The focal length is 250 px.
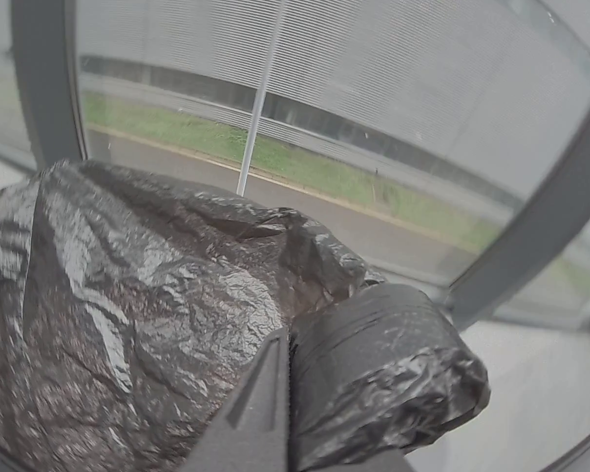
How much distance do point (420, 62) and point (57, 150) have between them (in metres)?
1.00

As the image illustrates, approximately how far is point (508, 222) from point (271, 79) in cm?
81.5

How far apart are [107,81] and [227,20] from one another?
0.38 meters

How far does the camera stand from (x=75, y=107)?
0.54 metres

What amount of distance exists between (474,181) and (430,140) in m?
0.19

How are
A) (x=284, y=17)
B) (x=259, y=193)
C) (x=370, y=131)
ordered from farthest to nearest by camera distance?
(x=259, y=193)
(x=370, y=131)
(x=284, y=17)

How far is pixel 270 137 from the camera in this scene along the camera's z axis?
58.8cm

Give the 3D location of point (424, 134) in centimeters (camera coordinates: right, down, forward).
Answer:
(31.0, -23.1, 53.1)

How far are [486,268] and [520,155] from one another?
39.9 cm

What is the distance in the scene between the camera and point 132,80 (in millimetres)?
501

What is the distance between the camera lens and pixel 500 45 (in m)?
0.36

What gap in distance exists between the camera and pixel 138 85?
0.51 m

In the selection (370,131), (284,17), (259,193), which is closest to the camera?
(284,17)

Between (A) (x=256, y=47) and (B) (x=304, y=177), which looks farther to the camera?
(B) (x=304, y=177)

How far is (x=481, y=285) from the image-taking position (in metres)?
0.75

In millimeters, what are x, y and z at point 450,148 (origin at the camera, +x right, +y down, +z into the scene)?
(386, -206, 543)

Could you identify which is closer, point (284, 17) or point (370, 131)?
point (284, 17)

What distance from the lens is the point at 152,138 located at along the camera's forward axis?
24.32 inches

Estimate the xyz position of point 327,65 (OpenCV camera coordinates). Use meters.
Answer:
(0.071, -0.352, 0.454)

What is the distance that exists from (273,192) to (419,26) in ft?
1.77

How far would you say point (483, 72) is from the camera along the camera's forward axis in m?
0.41

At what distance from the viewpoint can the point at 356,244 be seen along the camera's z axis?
0.80 m
